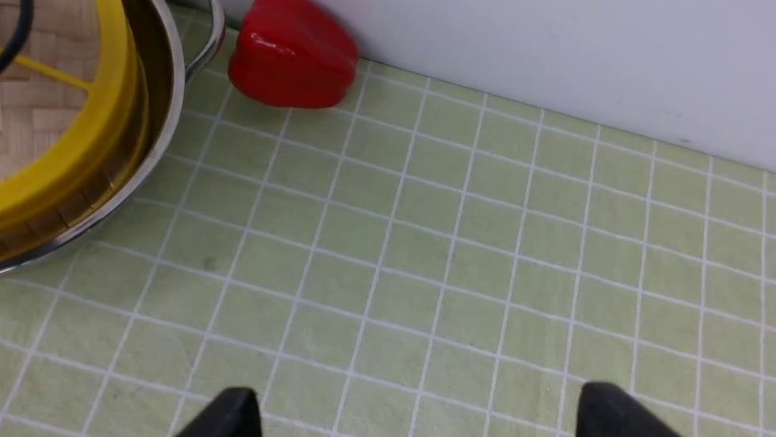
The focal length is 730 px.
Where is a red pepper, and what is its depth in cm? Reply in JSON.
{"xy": [294, 48], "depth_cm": 50.8}
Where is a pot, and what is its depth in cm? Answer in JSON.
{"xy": [173, 90], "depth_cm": 46.4}
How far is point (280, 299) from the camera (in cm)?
49.8
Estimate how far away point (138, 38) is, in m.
0.49
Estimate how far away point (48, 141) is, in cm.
42.8
